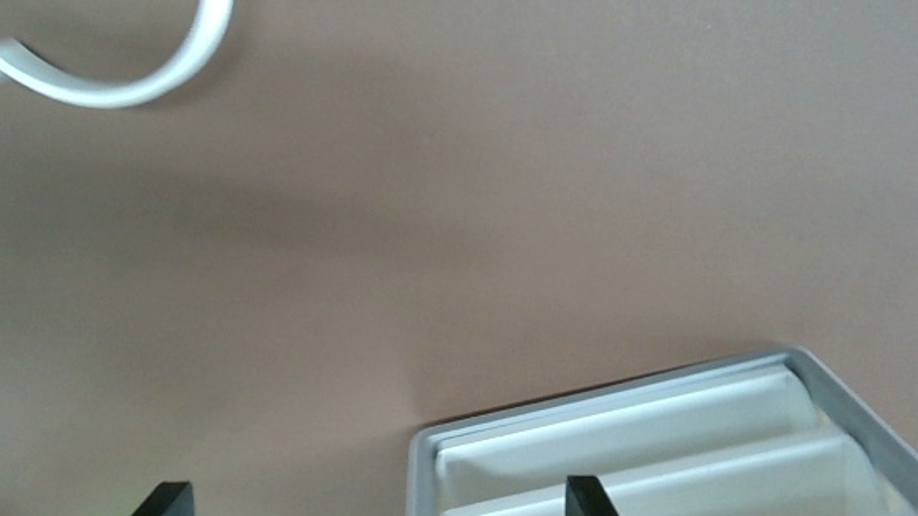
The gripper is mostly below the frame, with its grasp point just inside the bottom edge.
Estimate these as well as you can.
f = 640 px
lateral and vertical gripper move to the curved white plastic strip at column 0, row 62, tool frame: left: 23.1 cm, up: 15.3 cm
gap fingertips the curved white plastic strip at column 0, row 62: 34.8 cm
